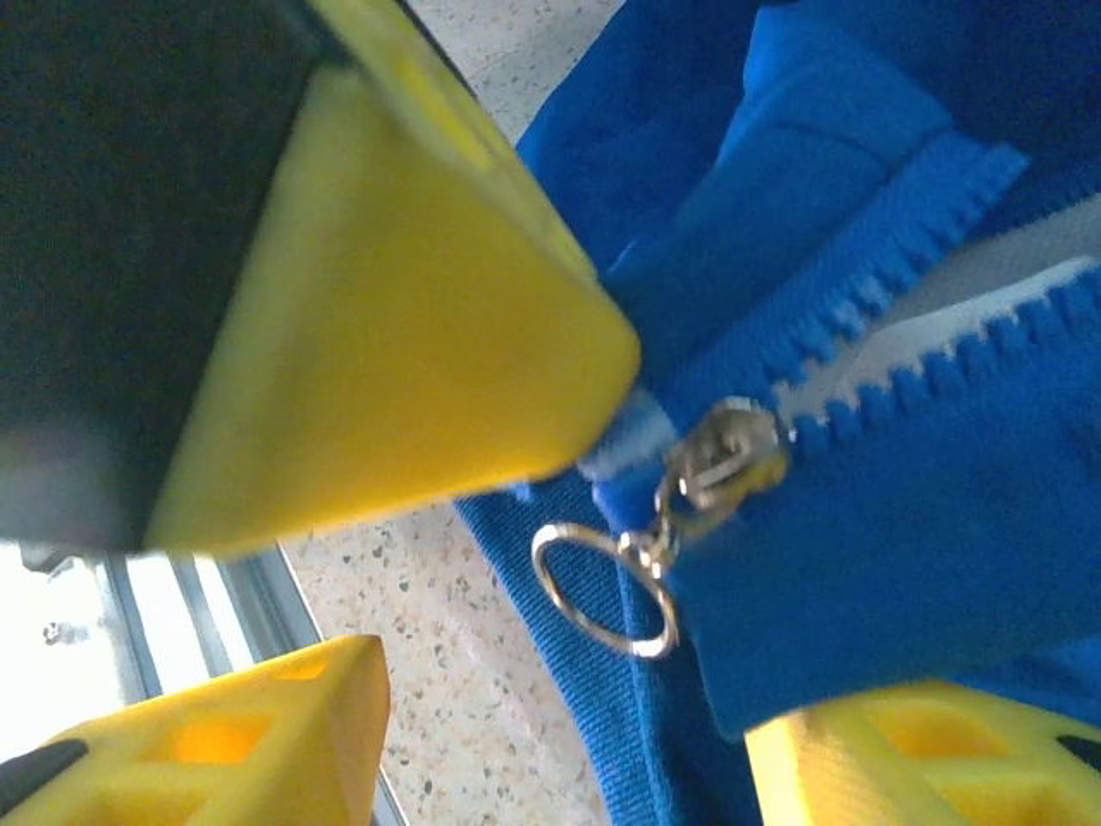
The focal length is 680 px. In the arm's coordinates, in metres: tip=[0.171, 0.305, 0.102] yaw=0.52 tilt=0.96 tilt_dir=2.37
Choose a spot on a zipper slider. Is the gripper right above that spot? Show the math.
Zipper slider: at (731, 451)
Spot straight below the gripper: (563, 670)
Gap right in the image ≈ 0.030 m
Gap up in the image ≈ 0.015 m
Image right, in the arm's axes = (cos(yaw), sin(yaw)) = (cos(0.52), sin(0.52)) = (0.868, 0.497)
Image up, in the arm's axes = (-sin(yaw), cos(yaw)) = (-0.497, 0.868)
Move = gap right * image right + gap up * image up = 0.030 * (0.868, 0.497) + 0.015 * (-0.497, 0.868) = (0.019, 0.028) m
Goal = tip + move = (0.171, 0.305) + (0.019, 0.028) = (0.190, 0.333) m
Length of the move = sqrt(0.019^2 + 0.028^2) = 0.034 m
Lined up (within 0.02 m)? 0.034 >= 0.02, so no
